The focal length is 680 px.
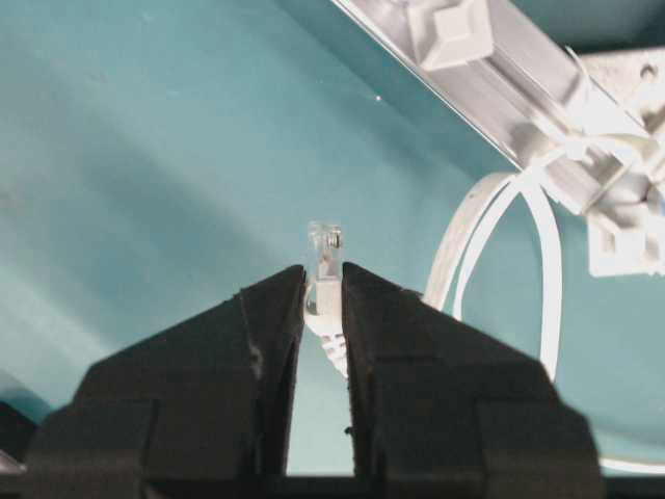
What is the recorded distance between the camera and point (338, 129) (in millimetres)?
222

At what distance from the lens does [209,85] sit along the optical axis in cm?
22.0

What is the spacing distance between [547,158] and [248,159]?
0.311ft

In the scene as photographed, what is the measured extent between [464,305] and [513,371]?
151 mm

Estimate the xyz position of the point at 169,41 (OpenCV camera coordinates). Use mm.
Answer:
(-51, -70, 217)

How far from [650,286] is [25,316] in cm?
21.8

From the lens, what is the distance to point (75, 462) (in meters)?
0.069

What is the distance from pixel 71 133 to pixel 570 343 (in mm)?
185

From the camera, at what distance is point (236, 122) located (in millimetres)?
223

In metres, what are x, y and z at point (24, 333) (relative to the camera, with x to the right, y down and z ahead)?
(-0.109, 0.027, 0.242)

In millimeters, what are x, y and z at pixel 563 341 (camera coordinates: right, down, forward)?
(82, 29, 236)

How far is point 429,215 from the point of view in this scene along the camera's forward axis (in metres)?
0.227

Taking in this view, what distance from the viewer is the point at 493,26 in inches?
7.22

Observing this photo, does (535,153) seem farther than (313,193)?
No

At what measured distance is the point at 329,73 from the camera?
21.7cm

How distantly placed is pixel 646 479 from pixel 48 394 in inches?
8.72

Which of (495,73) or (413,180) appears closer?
(495,73)

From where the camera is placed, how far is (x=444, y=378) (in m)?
0.084

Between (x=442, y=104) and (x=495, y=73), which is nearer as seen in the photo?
(x=495, y=73)

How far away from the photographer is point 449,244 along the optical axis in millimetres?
212

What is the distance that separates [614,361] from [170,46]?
185 millimetres
